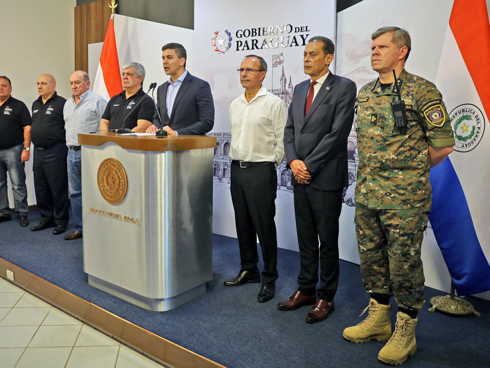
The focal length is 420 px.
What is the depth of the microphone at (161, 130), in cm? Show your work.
Opposite edges: (156, 95), (158, 136)
Actual span parallel to the image plane ≈ 25.6 cm
Span in the image = √((158 − 156)² + (136 − 95)²) = 41 px
Distance = focal length × actual span ÷ span in the image = 420 × 25.6 ÷ 41 = 262.2 cm
